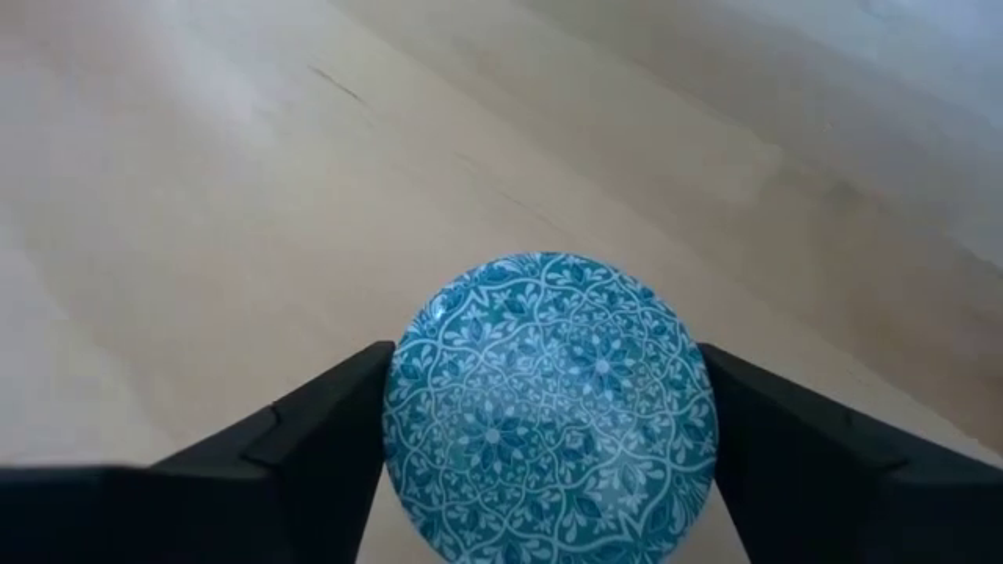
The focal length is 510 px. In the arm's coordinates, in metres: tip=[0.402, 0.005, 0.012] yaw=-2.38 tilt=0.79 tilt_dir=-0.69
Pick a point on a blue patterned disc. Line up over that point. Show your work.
Blue patterned disc: pixel (552, 422)
Going straight down, the gripper lands at: (548, 365)
Gap right in the image ≈ 0.000 m
Gap up in the image ≈ -0.014 m
Image right, in the arm's axes = (cos(yaw), sin(yaw)) = (cos(-2.38), sin(-2.38)) = (-0.724, -0.690)
Image up, in the arm's axes = (-sin(yaw), cos(yaw)) = (0.690, -0.724)
Move = gap right · image right + gap up · image up = 0.000 · (-0.724, -0.690) + (-0.014) · (0.690, -0.724) = (-0.010, 0.010) m
Target = tip + move = (0.402, 0.005) + (-0.010, 0.010) = (0.392, 0.015) m
Length of the move = √((-0.010)² + 0.010²) = 0.014 m
Already lined up (within 0.02 m)? 0.014 < 0.02, so yes
